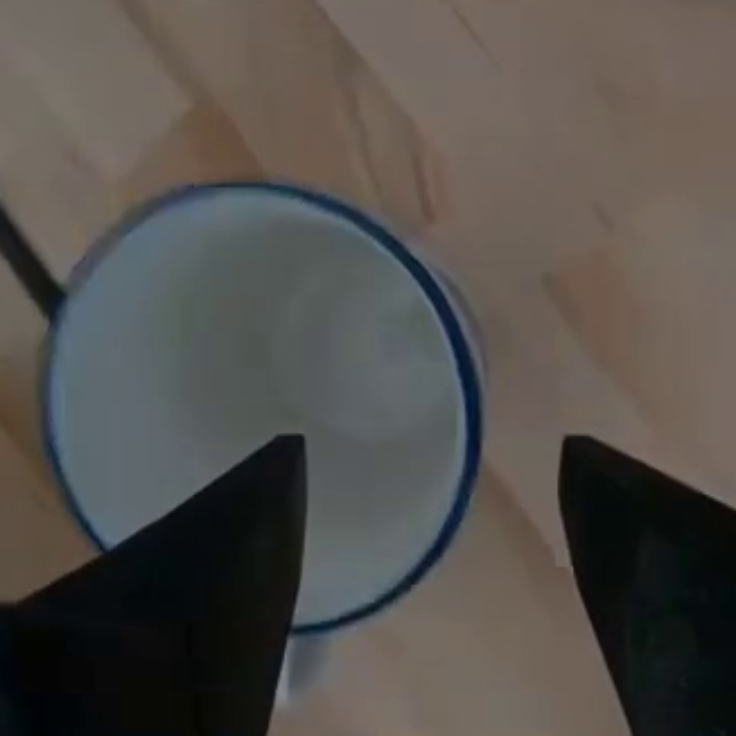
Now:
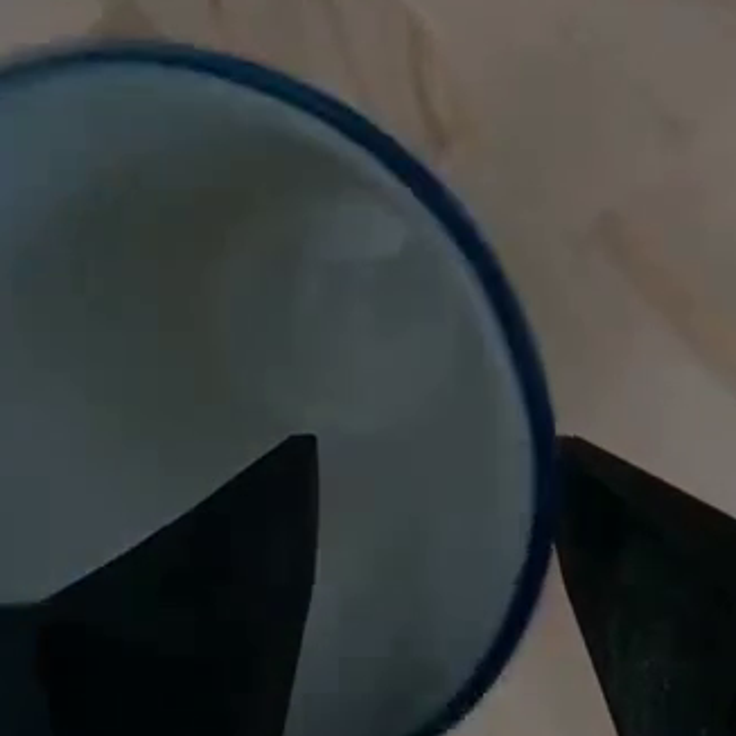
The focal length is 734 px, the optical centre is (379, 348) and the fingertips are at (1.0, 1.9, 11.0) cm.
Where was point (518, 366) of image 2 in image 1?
[465, 394]
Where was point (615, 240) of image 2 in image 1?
[561, 293]
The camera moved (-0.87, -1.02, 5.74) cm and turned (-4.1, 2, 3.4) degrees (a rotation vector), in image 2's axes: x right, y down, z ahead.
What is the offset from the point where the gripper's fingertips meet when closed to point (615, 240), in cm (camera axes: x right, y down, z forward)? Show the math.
Same point in image 1: (561, 293)
Lens distortion: small
Without the rotation = (561, 293) rotated by (4.1, -2, -3.4) degrees = (530, 230)
Parallax in x = 530 − 615 = -85 px
Pixels from centre = 530 − 379 = 151 px
Depth = (focal length × move right − pixels from centre × move ahead) ÷ parallax = (734 × (-0.87) − 151 × 5.74) ÷ (-85) = (-638.58 − 866.74) ÷ (-85) = -1505.32 ÷ (-85) = 17.7 cm
Right of the camera = (x − centre x) × depth ÷ focal length = (615 − 379) × 17.7 ÷ 734 = 5.7 cm
Down from the camera = (y − centre y) × depth ÷ focal length = (240 − 348) × 17.7 ÷ 734 = -2.6 cm
Offset = (right, down, depth) − fingertips = (5.7, -2.6, 17.7) − (1.0, 1.9, 11.0) = (4.7, -4.5, 6.7) cm
Is that point where the fingertips would close? no
